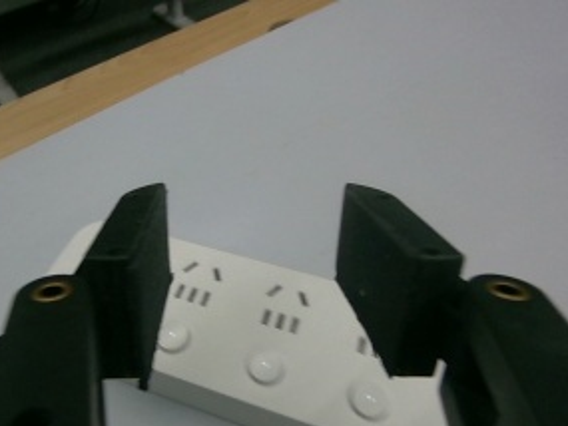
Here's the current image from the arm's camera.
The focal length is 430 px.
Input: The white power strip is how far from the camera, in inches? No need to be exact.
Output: 7 inches
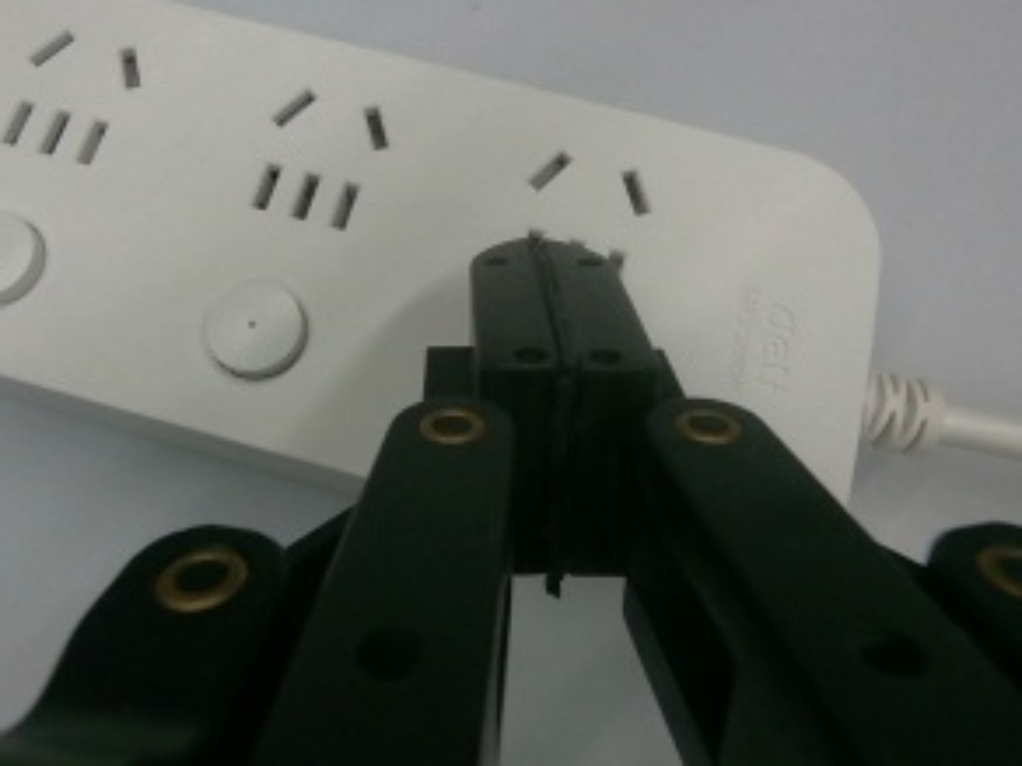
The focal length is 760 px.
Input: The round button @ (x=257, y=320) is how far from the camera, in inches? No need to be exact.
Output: 4 inches
